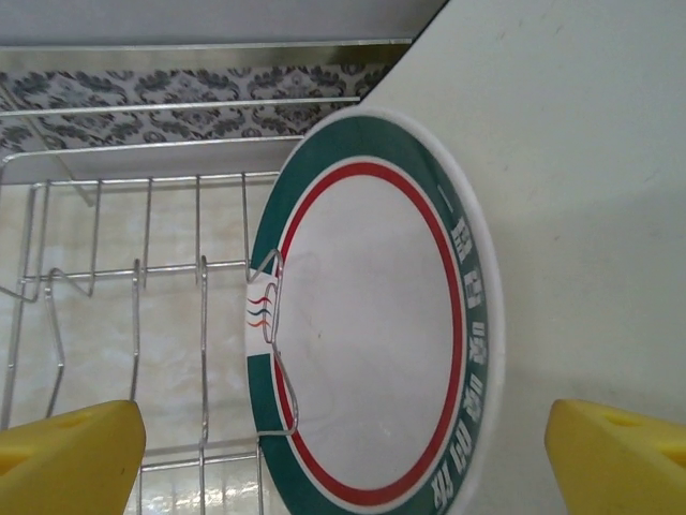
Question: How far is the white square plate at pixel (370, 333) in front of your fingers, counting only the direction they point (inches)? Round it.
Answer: 3

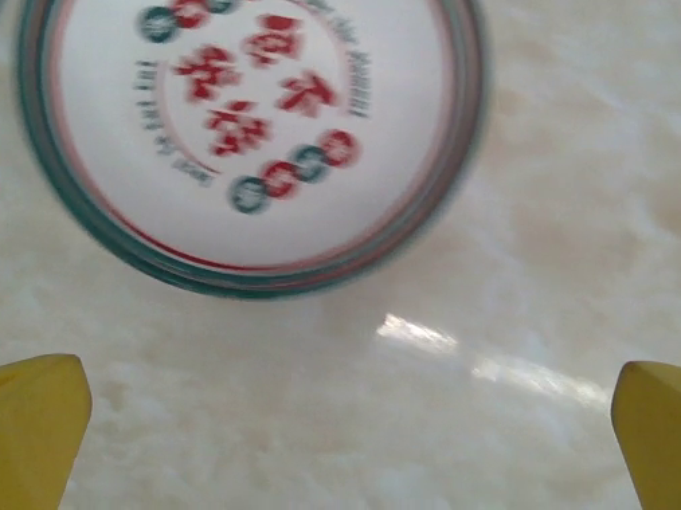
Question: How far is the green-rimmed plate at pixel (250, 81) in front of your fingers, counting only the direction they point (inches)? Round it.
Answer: 6

